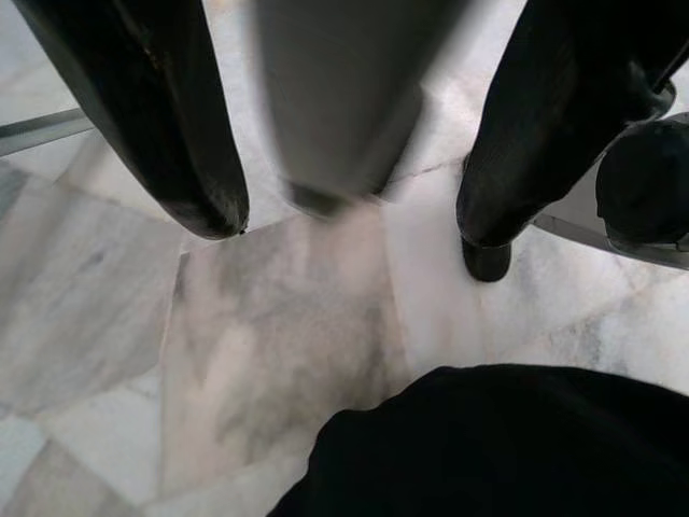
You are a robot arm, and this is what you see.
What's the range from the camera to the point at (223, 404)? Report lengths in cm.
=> About 61.0cm.
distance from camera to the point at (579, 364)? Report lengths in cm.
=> About 61.6cm.
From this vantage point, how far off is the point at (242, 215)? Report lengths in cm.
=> About 9.8cm.
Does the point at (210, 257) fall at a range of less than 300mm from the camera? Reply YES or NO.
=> NO.
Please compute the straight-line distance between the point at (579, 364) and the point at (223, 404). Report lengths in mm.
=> About 507mm.
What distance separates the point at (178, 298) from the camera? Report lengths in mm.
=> About 604mm.
